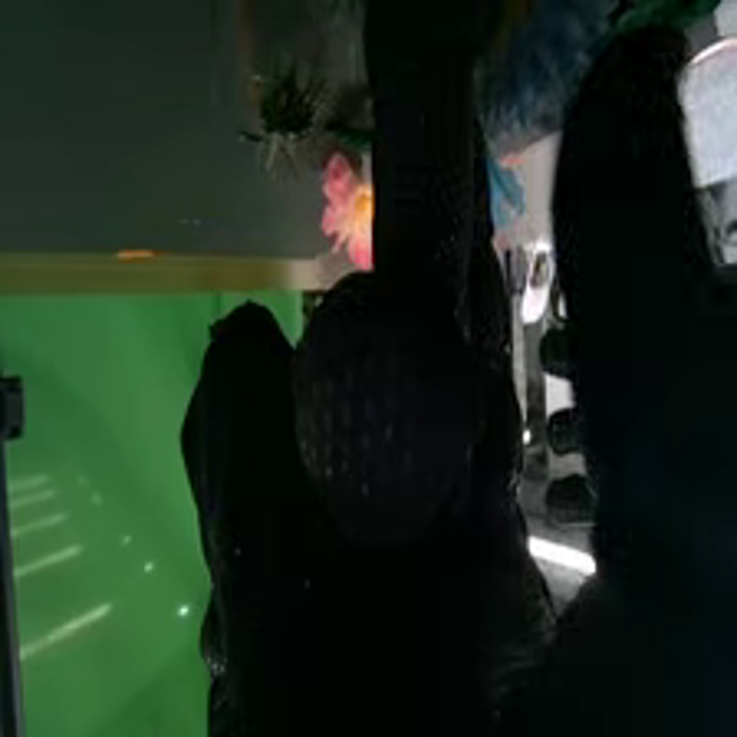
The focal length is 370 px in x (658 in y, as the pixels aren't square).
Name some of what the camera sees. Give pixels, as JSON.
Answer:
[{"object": "spiky green sprig", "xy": [287, 103]}]

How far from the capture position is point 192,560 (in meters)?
1.219

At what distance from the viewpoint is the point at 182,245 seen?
0.879ft

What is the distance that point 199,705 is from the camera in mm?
1223
